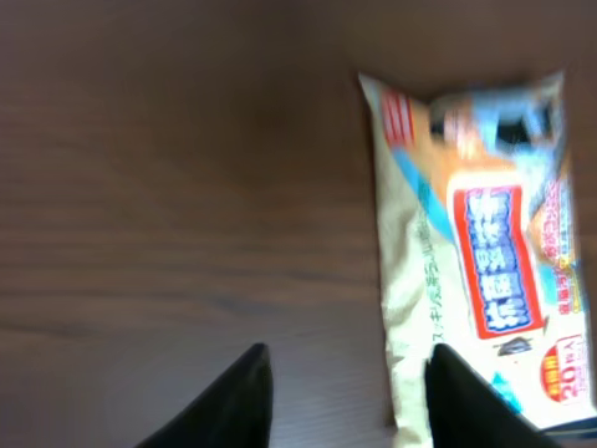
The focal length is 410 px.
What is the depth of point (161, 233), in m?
0.217
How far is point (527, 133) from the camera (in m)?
0.218
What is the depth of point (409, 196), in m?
0.211
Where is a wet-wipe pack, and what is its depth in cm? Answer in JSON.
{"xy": [484, 293], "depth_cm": 21.2}
